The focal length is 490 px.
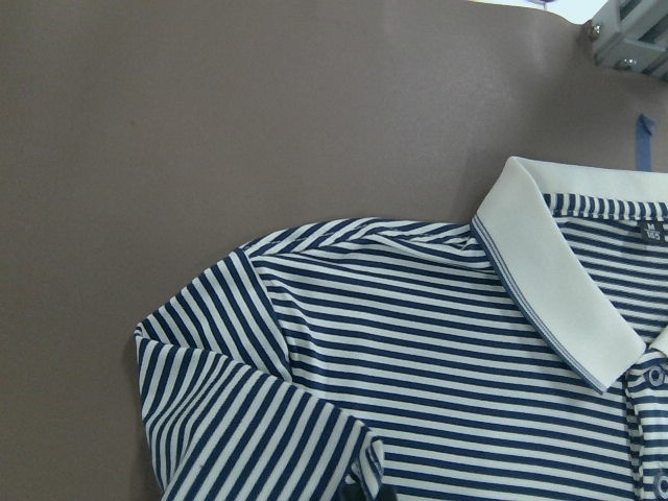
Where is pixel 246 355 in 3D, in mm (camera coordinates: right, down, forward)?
(-37, 43, 204)

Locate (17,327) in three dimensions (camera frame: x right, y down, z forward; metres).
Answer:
(-0.132, 0.031, 0.202)

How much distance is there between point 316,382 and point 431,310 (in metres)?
0.065

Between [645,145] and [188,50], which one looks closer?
[188,50]

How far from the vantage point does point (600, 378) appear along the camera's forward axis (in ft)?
0.746

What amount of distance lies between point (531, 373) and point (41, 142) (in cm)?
25.5

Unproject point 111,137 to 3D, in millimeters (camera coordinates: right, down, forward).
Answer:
(-106, -55, 230)

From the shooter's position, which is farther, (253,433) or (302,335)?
(302,335)

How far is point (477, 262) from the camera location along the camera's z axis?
23.5cm

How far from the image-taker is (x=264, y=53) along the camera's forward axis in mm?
257

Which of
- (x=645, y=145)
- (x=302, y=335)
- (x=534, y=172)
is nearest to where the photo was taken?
(x=302, y=335)

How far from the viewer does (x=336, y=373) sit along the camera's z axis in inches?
8.57

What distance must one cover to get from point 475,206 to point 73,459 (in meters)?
0.217

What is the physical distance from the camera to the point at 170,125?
23.7 cm

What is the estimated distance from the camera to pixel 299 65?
0.258m

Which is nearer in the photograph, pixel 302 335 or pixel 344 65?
pixel 302 335

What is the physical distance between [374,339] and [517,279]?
7.7cm

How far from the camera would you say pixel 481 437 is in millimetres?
220

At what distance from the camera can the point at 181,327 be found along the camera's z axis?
0.209 m

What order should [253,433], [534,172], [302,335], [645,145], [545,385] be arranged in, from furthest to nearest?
[645,145] → [534,172] → [545,385] → [302,335] → [253,433]

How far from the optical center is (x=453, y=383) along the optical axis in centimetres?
22.6

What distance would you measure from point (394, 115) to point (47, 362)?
20.1 cm

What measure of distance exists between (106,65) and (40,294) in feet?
0.382
